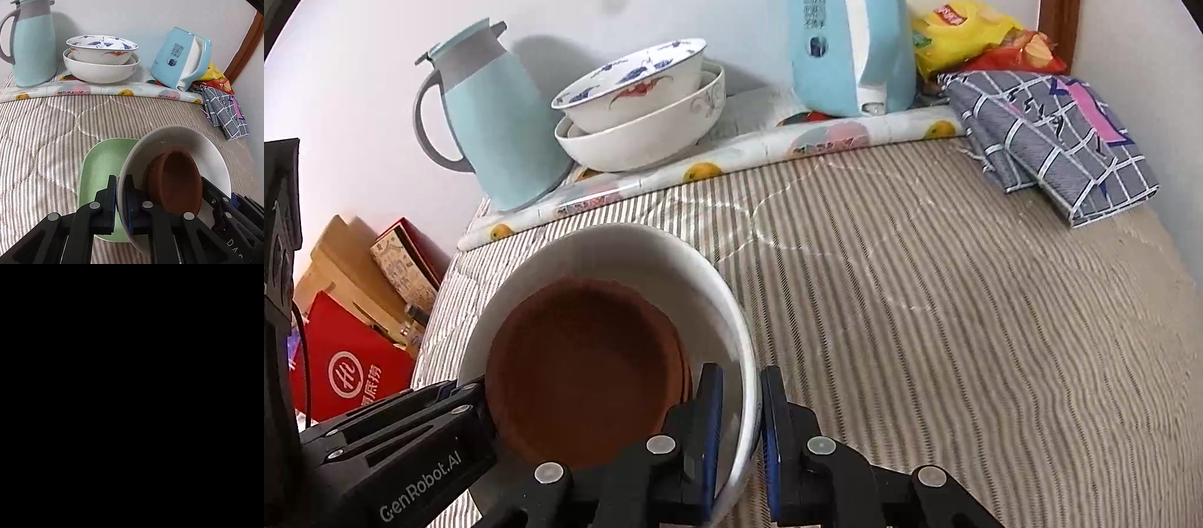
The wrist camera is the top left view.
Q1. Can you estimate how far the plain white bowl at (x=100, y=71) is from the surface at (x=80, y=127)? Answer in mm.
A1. 122 millimetres

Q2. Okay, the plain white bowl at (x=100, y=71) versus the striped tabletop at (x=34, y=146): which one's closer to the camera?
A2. the striped tabletop

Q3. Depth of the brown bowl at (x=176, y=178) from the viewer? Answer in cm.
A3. 12.1 centimetres

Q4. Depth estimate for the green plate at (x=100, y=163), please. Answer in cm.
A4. 18.6 centimetres

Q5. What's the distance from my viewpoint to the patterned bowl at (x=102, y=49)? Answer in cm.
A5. 22.1 centimetres

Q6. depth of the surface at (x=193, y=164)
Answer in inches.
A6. 4.9 inches

